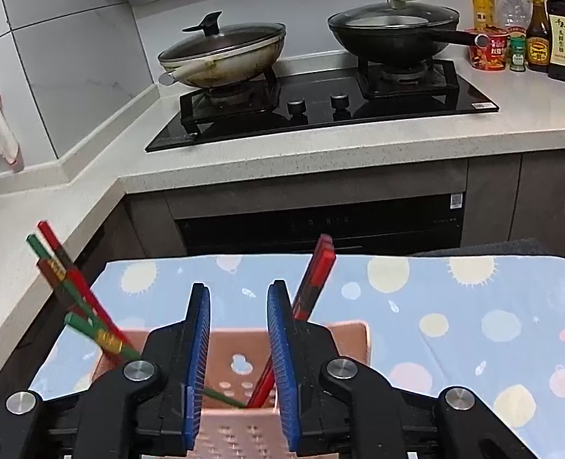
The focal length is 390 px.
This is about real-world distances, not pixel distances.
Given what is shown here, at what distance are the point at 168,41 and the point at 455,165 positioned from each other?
0.944 m

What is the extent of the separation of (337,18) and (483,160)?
481 mm

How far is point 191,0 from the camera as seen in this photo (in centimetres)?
101.6

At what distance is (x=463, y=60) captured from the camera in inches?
39.86

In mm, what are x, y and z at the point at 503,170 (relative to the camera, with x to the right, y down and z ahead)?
(427, -103, 654)

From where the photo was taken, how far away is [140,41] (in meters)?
1.092

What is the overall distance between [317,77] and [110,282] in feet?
2.606

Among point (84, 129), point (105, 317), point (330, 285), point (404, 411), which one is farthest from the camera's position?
point (84, 129)

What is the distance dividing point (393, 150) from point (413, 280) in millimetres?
277

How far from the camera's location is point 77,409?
0.224ft

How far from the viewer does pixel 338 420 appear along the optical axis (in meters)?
0.072

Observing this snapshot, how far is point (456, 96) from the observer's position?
2.460 ft

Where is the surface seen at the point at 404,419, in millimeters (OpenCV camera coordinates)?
(26, 40, 72)

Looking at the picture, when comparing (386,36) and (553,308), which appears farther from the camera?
(386,36)

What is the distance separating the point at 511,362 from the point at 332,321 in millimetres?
209

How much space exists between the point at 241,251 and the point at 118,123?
0.491 m

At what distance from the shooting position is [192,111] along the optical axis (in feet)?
2.928

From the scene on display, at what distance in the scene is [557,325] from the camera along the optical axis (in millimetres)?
353

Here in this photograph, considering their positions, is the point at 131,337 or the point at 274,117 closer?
the point at 131,337

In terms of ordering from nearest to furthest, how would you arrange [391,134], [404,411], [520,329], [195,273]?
[404,411] → [520,329] → [195,273] → [391,134]

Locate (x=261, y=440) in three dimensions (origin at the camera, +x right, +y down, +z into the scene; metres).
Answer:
(-0.010, 0.141, 0.232)

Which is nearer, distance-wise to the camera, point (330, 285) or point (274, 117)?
point (330, 285)

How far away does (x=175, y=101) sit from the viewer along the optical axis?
1.119 metres
